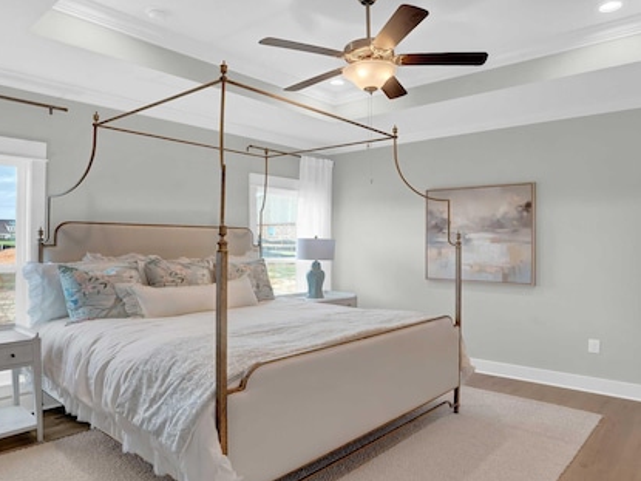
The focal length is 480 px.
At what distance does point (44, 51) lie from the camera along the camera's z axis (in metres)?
3.14

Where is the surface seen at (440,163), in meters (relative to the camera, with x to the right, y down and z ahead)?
(1.28, -0.81, 5.07)

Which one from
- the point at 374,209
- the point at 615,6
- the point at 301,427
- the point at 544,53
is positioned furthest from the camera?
the point at 374,209

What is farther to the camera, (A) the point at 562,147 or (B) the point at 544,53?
(A) the point at 562,147

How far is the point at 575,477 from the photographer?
8.41ft

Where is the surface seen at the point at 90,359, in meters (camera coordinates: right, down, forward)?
(-1.28, 0.67, 2.73)

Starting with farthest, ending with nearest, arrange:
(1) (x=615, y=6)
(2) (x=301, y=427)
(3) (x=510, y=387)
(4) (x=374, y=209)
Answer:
(4) (x=374, y=209)
(3) (x=510, y=387)
(1) (x=615, y=6)
(2) (x=301, y=427)

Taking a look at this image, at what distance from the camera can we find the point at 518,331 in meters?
4.52

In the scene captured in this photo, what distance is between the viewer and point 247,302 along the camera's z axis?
396cm

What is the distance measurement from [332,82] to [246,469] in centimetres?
330

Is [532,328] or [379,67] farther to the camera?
[532,328]

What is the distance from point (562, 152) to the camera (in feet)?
14.0

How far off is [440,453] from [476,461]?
0.21m

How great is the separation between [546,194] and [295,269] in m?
2.83

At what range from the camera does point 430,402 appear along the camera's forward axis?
3462mm

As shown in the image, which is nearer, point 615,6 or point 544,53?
point 615,6

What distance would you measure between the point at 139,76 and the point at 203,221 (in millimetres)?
1573

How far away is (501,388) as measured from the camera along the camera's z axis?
4162 mm

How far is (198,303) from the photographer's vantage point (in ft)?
11.6

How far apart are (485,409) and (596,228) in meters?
1.86

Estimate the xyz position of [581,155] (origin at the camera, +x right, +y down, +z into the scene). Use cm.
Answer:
(229, -74, 417)

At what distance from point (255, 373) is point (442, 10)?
7.95ft

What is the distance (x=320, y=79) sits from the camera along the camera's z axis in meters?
2.86
